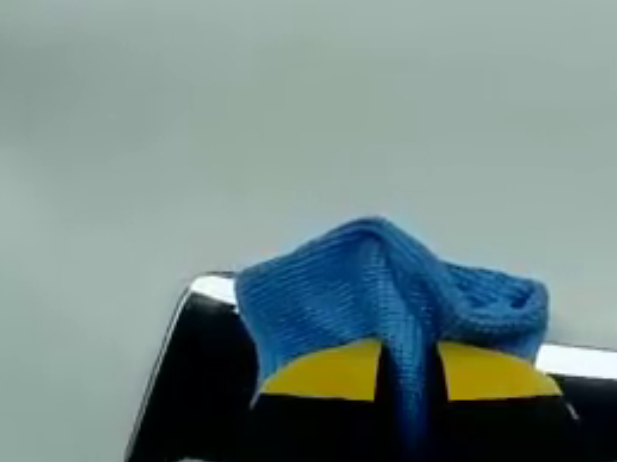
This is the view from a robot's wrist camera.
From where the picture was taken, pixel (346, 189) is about 18 centimeters away.
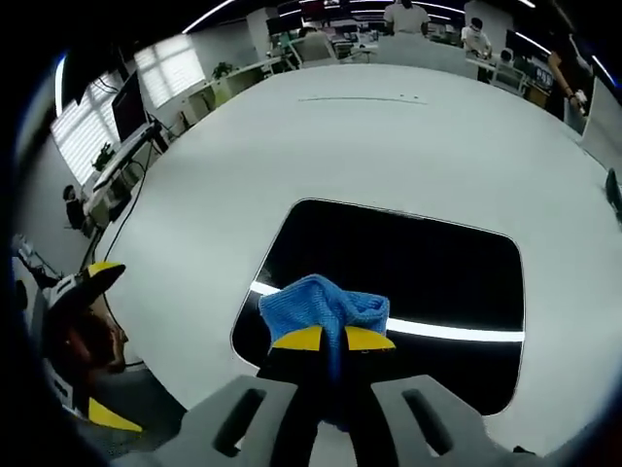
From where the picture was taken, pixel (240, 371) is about 13 centimeters away.
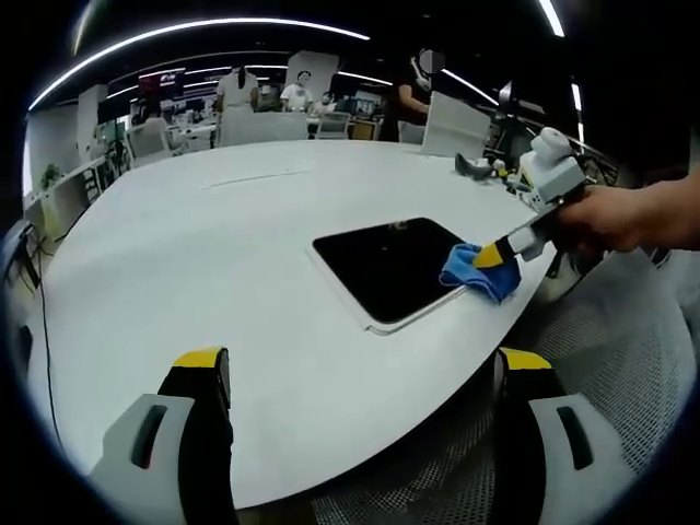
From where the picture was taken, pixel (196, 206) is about 39 centimeters away.
